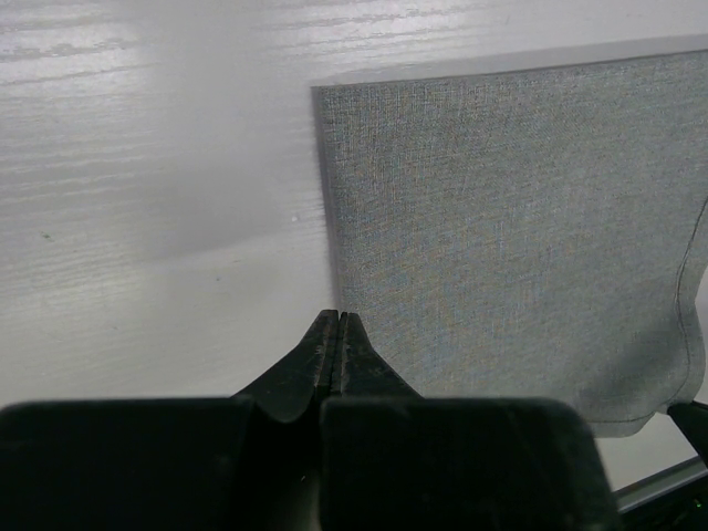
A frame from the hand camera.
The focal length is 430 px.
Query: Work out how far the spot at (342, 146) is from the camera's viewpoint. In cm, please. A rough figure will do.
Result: Roughly 18 cm
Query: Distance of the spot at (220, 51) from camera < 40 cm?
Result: Yes
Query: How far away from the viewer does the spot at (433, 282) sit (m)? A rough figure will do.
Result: Roughly 0.22 m
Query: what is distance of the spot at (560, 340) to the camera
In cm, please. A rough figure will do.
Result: Roughly 27 cm
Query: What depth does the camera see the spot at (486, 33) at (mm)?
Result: Roughly 176 mm
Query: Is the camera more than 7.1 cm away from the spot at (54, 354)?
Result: Yes
